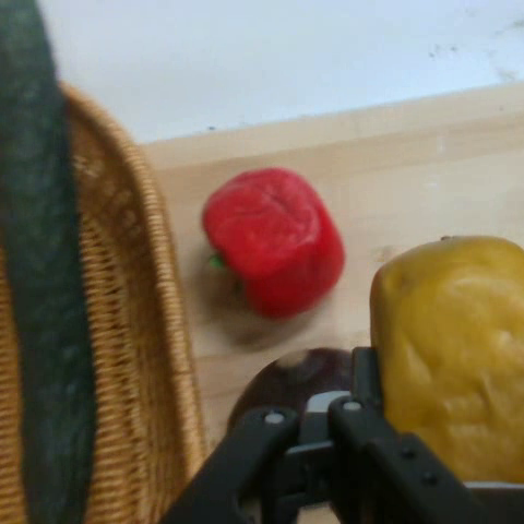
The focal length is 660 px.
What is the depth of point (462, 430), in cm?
14.3
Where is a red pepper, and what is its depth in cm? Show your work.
Pixel: (273, 239)
Edge pixels: (236, 177), (318, 301)
Size in pixels = sqrt((318 - 236)**2 + (301 - 177)**2) = 149 px
Physical size ~ 7.8 cm
Distance from the camera = focal length * physical size / size in pixels = 660 * 7.8 / 149 = 34.6 cm
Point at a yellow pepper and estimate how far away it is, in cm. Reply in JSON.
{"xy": [472, 355], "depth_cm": 14.7}
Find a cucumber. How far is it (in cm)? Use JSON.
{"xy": [43, 284], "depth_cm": 31.5}
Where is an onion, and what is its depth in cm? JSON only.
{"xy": [295, 383], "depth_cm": 31.1}
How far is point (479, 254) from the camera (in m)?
0.168
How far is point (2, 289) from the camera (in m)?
0.380
